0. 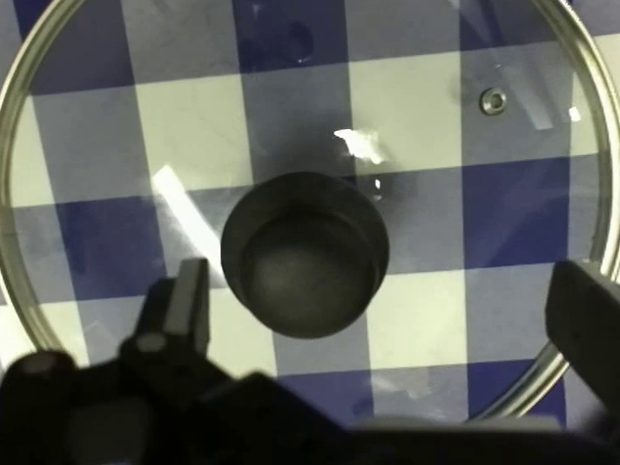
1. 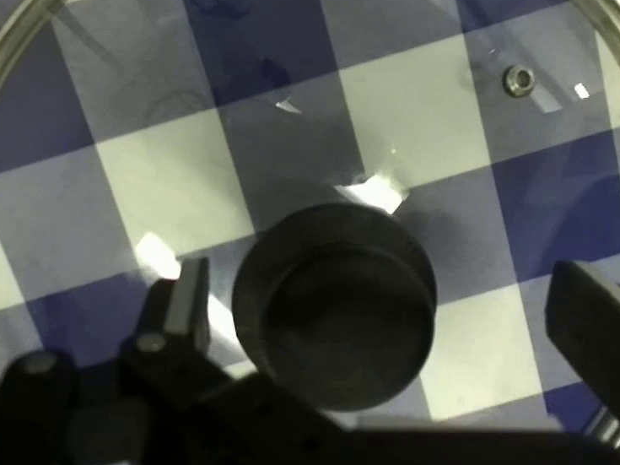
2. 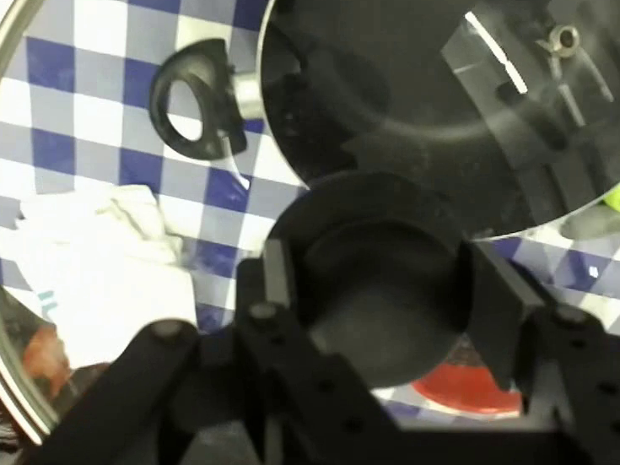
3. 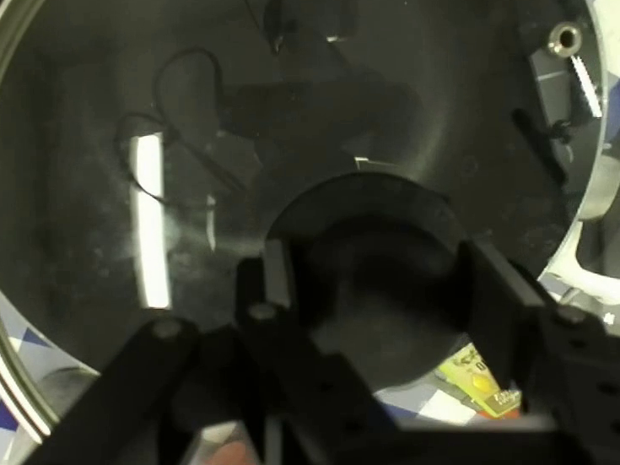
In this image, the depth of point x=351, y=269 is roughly 6in.
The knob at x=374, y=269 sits 6in from the camera.
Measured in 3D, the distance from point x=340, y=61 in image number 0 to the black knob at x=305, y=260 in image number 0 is 3in.
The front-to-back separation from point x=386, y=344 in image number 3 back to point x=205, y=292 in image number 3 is 2in.
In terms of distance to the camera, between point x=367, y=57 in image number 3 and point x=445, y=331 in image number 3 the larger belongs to point x=367, y=57 in image number 3.
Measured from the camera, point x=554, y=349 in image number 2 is 5in away.
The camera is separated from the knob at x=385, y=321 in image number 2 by 6in.
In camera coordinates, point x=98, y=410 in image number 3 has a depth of 4in.
